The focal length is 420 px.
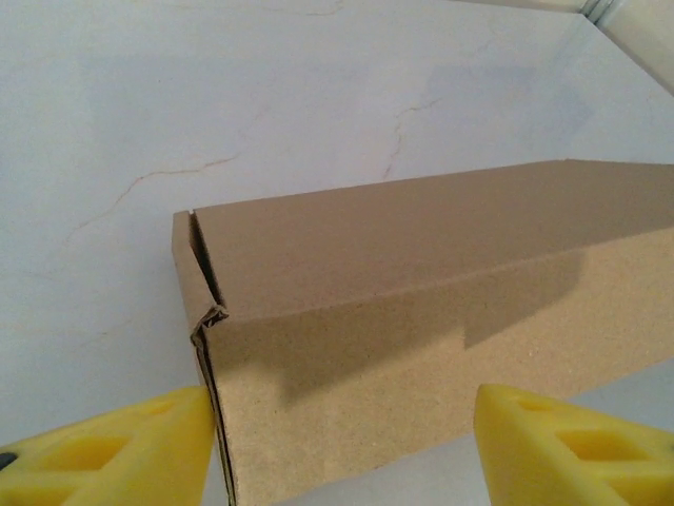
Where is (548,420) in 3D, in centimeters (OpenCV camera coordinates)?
(3.7, 3.0, 7.2)

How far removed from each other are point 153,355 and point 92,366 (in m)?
0.028

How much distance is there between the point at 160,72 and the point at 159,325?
228mm

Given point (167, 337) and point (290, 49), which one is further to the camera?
point (290, 49)

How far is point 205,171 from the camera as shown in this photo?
29.4 cm

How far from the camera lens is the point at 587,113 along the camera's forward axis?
1.605 feet

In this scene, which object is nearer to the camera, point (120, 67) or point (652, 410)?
point (652, 410)

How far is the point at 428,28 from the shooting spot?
508mm

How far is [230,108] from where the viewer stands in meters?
0.337

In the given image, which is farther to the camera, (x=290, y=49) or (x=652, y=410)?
(x=290, y=49)

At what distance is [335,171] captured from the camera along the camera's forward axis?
32.7 centimetres

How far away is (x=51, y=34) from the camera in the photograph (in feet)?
1.098

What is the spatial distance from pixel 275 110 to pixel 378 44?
181mm

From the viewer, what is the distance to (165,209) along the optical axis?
268mm

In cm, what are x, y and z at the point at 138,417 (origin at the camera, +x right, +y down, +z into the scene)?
(-3.7, 3.1, 7.6)

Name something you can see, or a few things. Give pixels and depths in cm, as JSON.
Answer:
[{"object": "box", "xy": [421, 306], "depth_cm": 10.3}]

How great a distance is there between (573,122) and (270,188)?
1.222 ft

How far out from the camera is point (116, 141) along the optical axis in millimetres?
289
